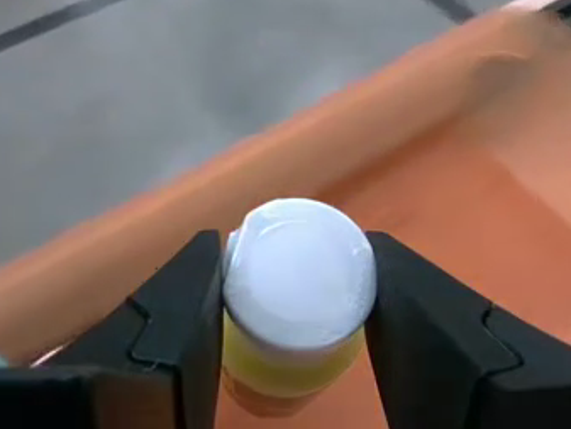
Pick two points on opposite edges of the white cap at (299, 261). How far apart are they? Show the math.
Physical size ≈ 2.7 cm
Edges: (299, 199), (299, 353)
Size in the image = 353 − 199 = 154 px
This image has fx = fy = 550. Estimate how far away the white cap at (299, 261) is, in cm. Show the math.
Distance = focal length × physical size / size in the image = 550 × 2.7 / 154 = 9.6 cm
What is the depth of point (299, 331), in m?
0.091
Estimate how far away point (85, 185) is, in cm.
129.1
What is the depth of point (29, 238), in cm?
121.6
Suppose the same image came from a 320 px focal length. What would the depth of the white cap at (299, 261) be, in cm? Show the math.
Distance = focal length × physical size / size in the image = 320 × 2.7 / 154 = 5.6 cm
